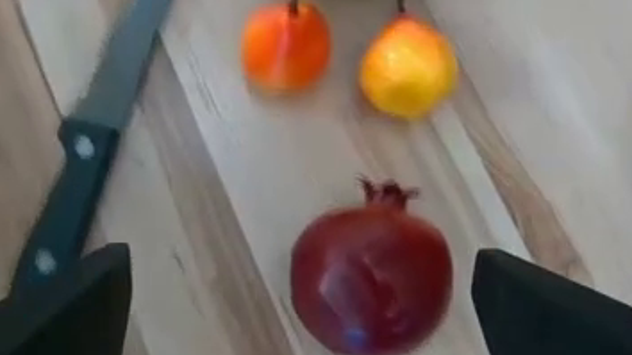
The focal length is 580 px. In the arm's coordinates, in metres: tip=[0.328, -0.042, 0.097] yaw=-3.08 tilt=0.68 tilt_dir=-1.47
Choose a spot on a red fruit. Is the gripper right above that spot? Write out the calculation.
Red fruit: at (370, 280)
Going straight down, the gripper lands at: (300, 318)
Offset right in the image ≈ 0.020 m
Offset up in the image ≈ 0.009 m
Image right, in the arm's axes = (cos(yaw), sin(yaw)) = (cos(-3.08), sin(-3.08)) = (-0.998, -0.062)
Image up, in the arm's axes = (-sin(yaw), cos(yaw)) = (0.062, -0.998)
Move = offset right × image right + offset up × image up = 0.020 × (-0.998, -0.062) + 0.009 × (0.062, -0.998) = (-0.019, -0.010) m
Target = tip + move = (0.328, -0.042) + (-0.019, -0.010) = (0.309, -0.052) m
Distance to move = √((-0.019)² + (-0.010)²) = 0.021 m
Lined up (within 0.02 m)? 0.021 ≥ 0.02, so no
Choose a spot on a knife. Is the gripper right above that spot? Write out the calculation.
Knife: at (106, 113)
Going straight down, the gripper lands at: (300, 318)
Offset right in the image ≈ -0.065 m
Offset up in the image ≈ 0.072 m
Image right, in the arm's axes = (cos(yaw), sin(yaw)) = (cos(-3.08), sin(-3.08)) = (-0.998, -0.062)
Image up, in the arm's axes = (-sin(yaw), cos(yaw)) = (0.062, -0.998)
Move = offset right × image right + offset up × image up = -0.065 × (-0.998, -0.062) + 0.072 × (0.062, -0.998) = (0.069, -0.068) m
Target = tip + move = (0.328, -0.042) + (0.069, -0.068) = (0.397, -0.110) m
Distance to move = √(0.069² + (-0.068)²) = 0.097 m
Lined up (within 0.02 m)? 0.097 ≥ 0.02, so no
